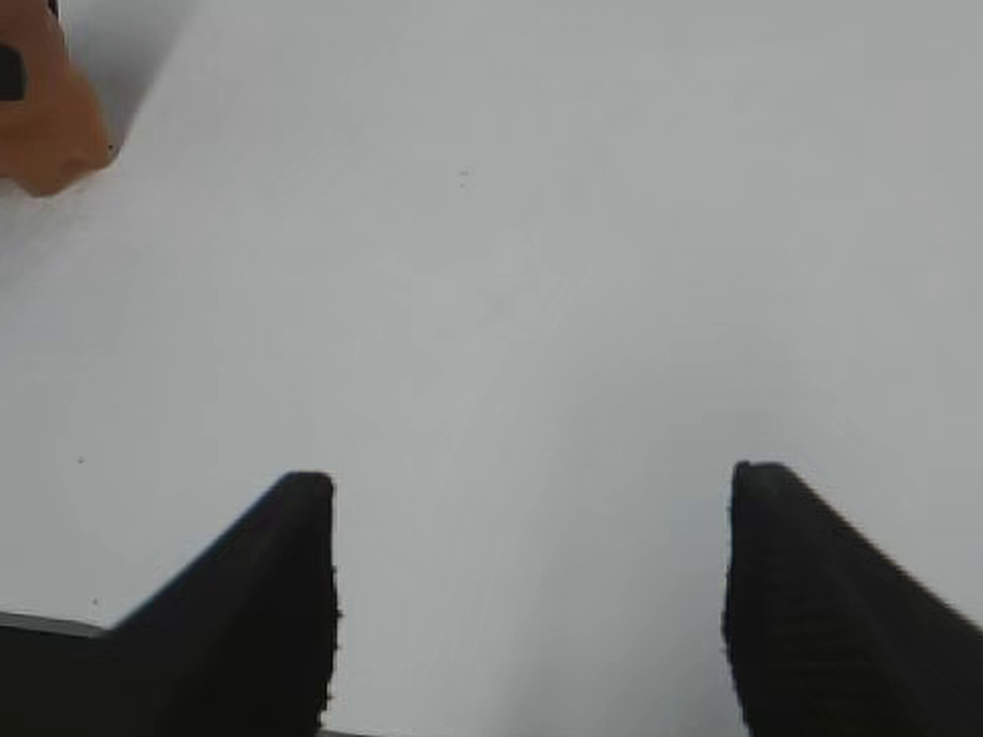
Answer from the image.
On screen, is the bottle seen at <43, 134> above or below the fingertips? above
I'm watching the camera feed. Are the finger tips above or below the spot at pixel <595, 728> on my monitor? above
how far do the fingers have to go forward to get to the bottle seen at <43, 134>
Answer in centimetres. 34
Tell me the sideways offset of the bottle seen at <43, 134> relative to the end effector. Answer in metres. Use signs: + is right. -0.21
